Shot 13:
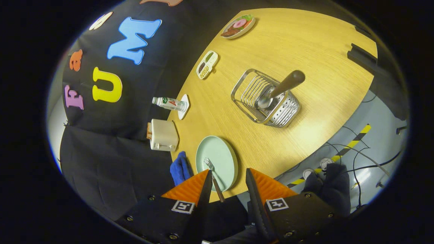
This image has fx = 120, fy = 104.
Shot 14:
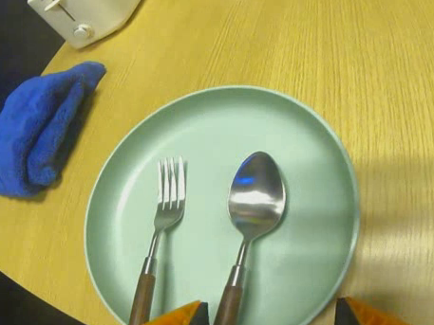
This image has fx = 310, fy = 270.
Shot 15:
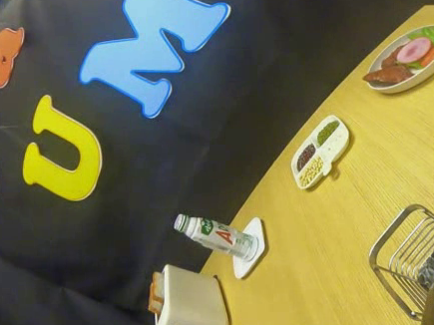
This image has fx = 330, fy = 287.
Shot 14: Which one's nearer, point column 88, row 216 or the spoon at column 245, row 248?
spoon at column 245, row 248
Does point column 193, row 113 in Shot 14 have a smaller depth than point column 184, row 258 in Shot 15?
yes
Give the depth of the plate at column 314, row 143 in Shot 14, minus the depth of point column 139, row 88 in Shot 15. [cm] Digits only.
-56.1
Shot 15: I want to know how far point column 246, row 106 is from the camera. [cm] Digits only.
76.4
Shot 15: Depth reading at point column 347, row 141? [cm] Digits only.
54.4
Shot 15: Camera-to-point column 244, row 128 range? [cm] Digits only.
78.8
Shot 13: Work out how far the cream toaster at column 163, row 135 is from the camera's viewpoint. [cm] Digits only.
59.5
